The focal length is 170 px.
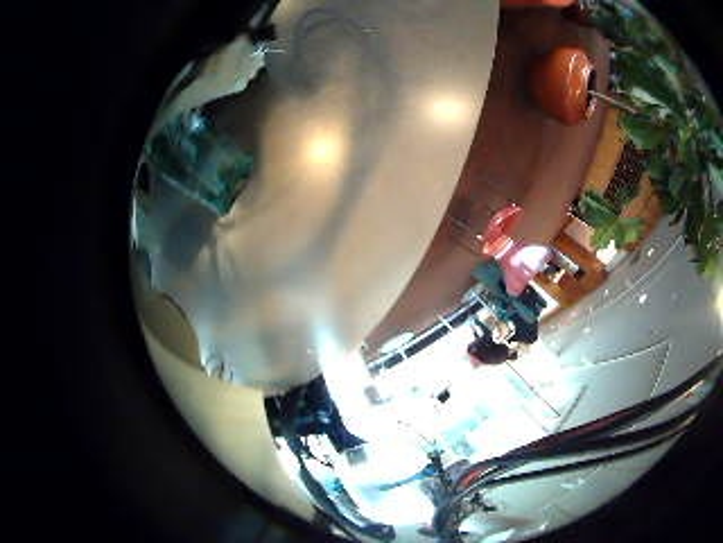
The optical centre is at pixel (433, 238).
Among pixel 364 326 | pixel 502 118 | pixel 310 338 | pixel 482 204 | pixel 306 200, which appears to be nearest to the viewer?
pixel 306 200

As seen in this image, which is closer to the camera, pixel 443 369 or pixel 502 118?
pixel 502 118

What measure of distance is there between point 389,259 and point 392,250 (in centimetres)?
1.0

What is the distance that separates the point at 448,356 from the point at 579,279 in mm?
6213

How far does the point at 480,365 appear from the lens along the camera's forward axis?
2.15m

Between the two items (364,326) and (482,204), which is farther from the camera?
(482,204)

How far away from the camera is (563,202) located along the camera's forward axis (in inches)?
140.70

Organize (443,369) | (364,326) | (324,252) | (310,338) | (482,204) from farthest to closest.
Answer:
(443,369) → (482,204) → (364,326) → (310,338) → (324,252)

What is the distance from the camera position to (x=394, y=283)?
0.18 m

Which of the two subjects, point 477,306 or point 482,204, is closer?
point 482,204

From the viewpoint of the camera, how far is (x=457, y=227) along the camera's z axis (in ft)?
5.08

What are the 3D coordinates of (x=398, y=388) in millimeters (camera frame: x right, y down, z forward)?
(-717, 3000, 2679)

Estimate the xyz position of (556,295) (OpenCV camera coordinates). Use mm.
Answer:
(4756, 2165, 5484)

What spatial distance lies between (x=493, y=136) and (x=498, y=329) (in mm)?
3240

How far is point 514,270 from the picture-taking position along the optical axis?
1.16 metres

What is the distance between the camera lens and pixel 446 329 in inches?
125.61

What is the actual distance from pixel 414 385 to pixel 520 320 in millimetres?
2490

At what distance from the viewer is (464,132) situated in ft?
0.37

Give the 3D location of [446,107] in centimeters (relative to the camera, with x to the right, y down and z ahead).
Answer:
(0.8, -8.5, 9.2)

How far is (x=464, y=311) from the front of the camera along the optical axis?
3473mm

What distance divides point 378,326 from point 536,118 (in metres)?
2.83

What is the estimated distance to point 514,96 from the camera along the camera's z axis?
0.93m

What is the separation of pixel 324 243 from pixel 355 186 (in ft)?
0.14
